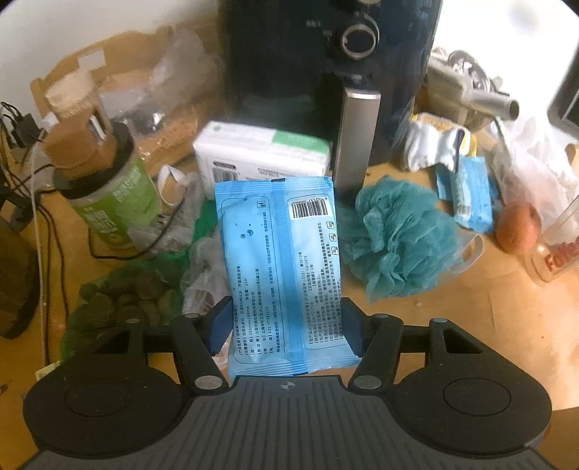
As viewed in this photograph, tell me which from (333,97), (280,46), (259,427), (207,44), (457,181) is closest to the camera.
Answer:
(259,427)

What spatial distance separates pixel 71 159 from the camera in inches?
6.44

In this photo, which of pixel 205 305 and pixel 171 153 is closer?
pixel 205 305

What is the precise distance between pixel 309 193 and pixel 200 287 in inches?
5.34

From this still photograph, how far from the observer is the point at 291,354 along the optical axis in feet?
0.458

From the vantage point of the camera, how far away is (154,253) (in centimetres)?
24.7

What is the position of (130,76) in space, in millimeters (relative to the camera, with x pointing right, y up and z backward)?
(-300, 315, -379)

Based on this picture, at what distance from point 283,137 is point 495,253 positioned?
1.072 ft

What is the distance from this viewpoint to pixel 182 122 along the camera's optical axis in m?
0.360

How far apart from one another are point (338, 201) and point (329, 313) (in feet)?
0.516

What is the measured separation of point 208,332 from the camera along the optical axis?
0.099 meters

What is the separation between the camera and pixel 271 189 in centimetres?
16.8

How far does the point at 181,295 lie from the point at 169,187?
0.157m

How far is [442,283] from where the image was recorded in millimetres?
274

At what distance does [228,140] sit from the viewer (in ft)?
0.804

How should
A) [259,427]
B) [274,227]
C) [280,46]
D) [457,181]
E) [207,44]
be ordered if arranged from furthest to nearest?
[207,44]
[457,181]
[280,46]
[274,227]
[259,427]

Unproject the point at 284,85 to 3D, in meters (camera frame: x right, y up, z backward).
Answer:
(-0.002, 0.147, -0.226)

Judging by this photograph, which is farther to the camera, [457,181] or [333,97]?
[457,181]

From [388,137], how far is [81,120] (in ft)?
1.094

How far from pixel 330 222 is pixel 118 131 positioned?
0.215 meters

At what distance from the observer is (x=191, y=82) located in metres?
0.376

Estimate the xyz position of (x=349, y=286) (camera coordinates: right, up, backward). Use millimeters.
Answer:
(65, -48, -271)

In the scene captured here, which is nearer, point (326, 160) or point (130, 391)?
point (130, 391)
